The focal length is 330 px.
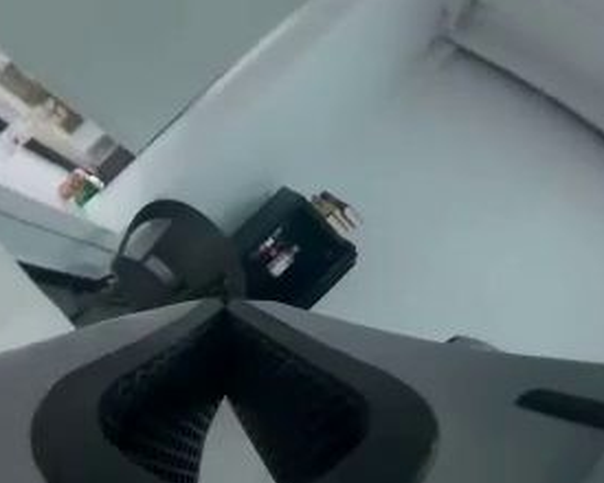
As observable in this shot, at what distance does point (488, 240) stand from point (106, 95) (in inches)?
89.07

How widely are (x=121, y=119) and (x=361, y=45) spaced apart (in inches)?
50.77

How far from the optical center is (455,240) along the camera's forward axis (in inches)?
84.30

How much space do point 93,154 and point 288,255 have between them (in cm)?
111.9

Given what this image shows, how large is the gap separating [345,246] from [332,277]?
0.18m

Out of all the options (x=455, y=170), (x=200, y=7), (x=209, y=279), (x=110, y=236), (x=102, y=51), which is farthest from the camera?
(x=455, y=170)

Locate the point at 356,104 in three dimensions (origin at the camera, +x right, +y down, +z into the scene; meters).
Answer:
(0.379, -0.852, 2.024)

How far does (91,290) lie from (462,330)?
2.08 meters

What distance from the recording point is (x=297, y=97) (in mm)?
1508

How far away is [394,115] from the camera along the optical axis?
2.33 metres

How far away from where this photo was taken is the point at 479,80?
2262 millimetres

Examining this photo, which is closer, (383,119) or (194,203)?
(194,203)

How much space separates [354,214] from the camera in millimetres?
1744

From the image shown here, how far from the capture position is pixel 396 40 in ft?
5.96

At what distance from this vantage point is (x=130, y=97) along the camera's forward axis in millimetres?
1080

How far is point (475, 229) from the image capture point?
6.991 ft

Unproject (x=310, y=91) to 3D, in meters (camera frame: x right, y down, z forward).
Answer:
(0.066, -0.735, 1.549)

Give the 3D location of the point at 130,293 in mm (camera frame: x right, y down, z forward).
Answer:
(-582, 207, 1094)

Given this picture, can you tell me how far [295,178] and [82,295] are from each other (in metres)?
1.43

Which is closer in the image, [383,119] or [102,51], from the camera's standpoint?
[102,51]

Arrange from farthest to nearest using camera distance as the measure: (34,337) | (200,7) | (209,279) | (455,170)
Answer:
(455,170), (209,279), (200,7), (34,337)

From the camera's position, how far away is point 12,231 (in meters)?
0.88

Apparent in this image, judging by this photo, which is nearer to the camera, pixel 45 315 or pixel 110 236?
pixel 45 315
